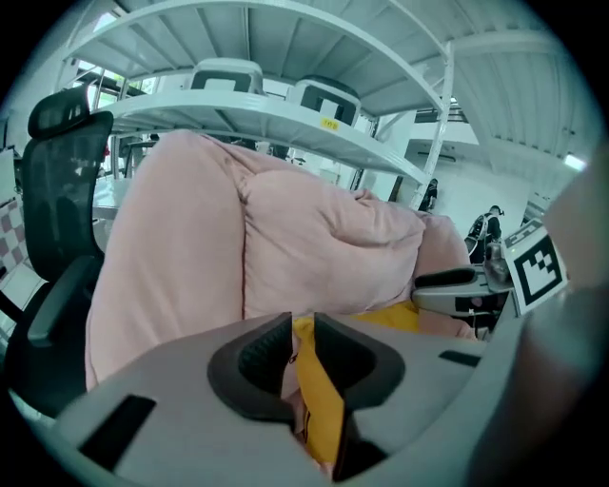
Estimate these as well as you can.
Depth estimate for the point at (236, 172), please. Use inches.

Looks like 6 inches.

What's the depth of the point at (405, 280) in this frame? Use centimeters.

It's about 25 centimeters away.

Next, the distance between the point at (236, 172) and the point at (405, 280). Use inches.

13 inches

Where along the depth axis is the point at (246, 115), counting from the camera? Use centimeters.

I'd estimate 40 centimeters.

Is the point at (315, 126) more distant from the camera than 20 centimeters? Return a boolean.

True

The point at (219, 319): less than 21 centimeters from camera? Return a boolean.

True

